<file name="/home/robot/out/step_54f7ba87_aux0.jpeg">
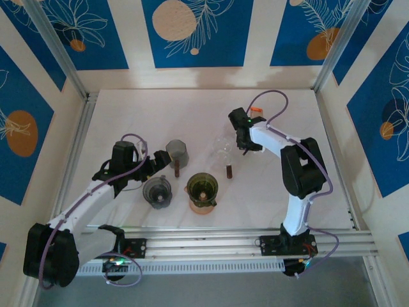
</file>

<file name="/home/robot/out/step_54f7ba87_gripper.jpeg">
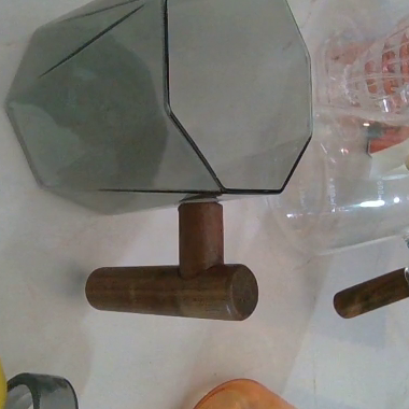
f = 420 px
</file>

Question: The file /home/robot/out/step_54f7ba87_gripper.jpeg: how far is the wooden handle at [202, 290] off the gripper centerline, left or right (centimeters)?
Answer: 0.4 left

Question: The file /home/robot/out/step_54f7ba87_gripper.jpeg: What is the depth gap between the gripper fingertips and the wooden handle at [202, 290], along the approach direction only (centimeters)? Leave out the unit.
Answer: 5.0

